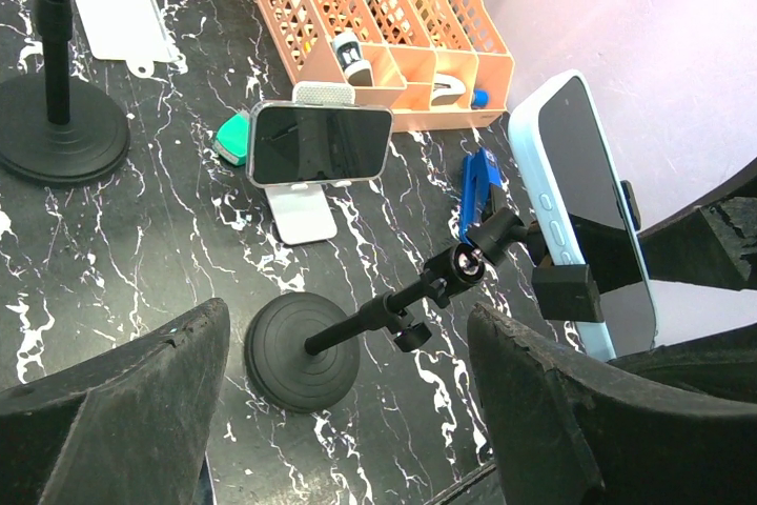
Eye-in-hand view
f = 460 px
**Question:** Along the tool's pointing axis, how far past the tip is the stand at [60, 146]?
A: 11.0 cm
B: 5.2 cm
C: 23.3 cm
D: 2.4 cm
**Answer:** C

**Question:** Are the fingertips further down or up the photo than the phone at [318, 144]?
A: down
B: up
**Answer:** A

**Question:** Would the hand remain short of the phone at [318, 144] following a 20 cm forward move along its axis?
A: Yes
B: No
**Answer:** A

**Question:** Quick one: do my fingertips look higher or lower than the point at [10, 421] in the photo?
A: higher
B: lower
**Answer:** A

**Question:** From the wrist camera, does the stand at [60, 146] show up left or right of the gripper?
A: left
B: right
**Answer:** A

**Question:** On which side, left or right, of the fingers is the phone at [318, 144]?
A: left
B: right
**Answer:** A

